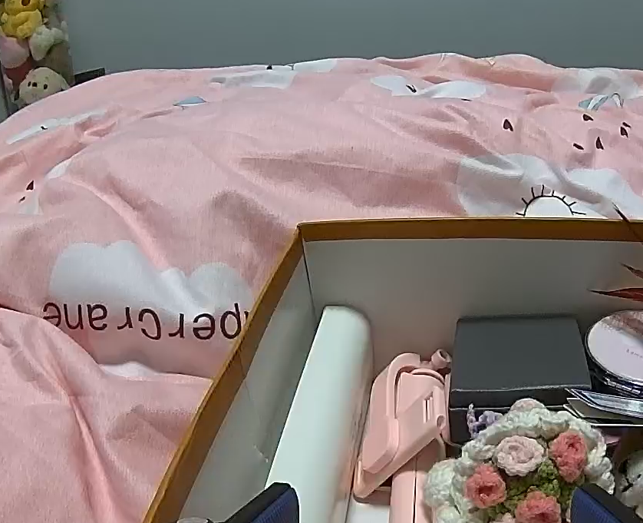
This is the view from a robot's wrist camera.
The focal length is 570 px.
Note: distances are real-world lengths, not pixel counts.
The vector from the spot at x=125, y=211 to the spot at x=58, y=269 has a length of 7.0 centimetres.
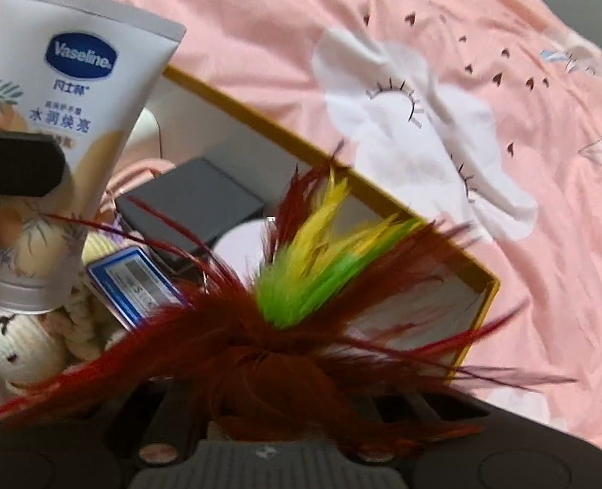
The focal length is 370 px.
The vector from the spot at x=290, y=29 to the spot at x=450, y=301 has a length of 24.6 centimetres.
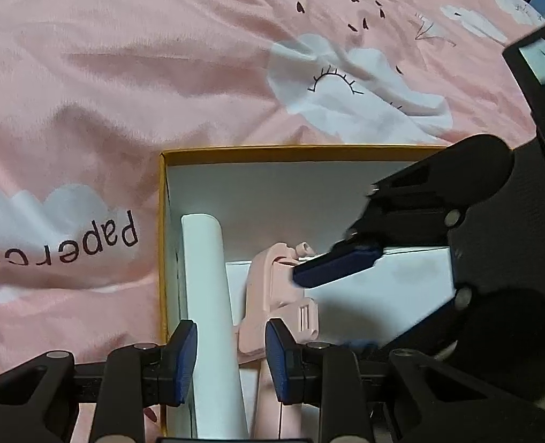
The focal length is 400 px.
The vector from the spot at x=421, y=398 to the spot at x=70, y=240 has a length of 20.9 centimetres.
